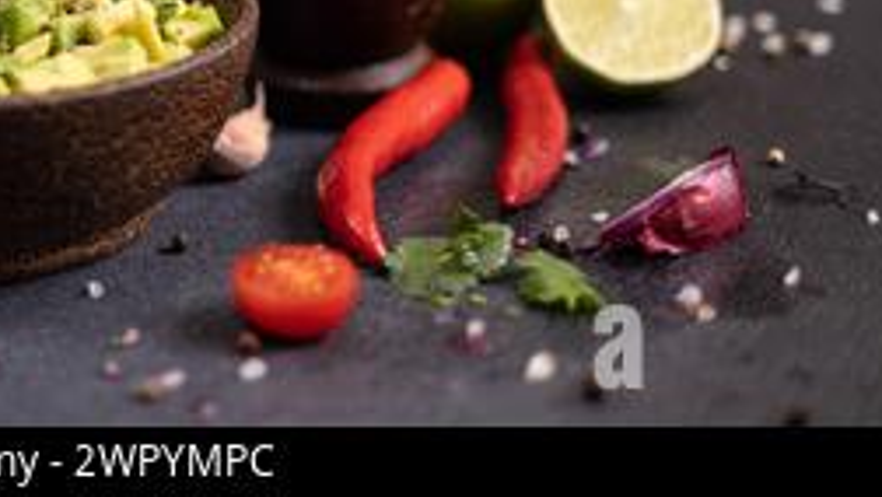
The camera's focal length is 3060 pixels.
Give an estimate of the distance between the red cherry tomato @ x=295, y=292 and the red chili pepper @ x=386, y=152.
a. 3.9 centimetres
b. 11.9 centimetres
c. 6.8 centimetres
b
Would you mind estimating how wide the red chili pepper @ x=386, y=152 is?
a. 0.9 centimetres
b. 1.9 centimetres
b
the red cherry tomato @ x=295, y=292 broader than 6 centimetres
a. Yes
b. No
b
